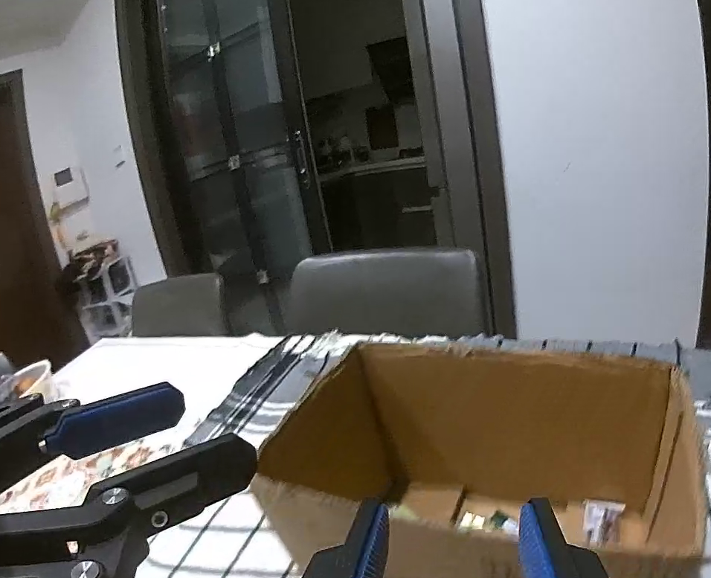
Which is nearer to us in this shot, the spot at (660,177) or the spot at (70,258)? The spot at (660,177)
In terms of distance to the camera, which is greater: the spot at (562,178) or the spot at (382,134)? The spot at (382,134)
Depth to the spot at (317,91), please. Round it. 371 cm
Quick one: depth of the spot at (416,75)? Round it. 151 cm
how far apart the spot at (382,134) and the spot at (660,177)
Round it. 298 cm
